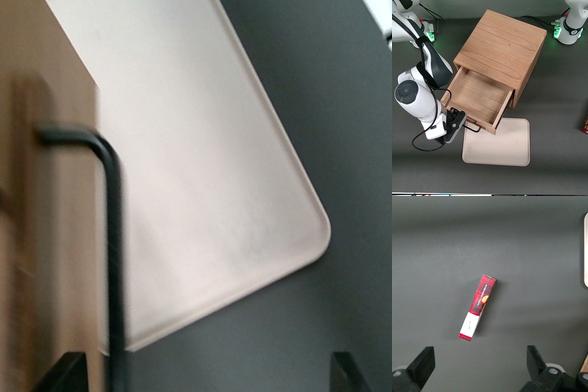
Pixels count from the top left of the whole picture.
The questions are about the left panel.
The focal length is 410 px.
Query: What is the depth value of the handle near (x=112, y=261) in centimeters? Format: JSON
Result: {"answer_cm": 19.2}
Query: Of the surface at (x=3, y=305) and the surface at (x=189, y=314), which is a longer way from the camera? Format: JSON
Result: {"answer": "surface at (x=189, y=314)"}
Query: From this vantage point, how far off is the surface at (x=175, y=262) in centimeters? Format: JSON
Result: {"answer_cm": 42.3}
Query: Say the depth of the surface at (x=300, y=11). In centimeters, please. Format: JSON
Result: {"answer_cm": 45.2}
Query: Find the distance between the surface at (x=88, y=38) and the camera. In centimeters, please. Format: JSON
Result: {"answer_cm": 46.1}
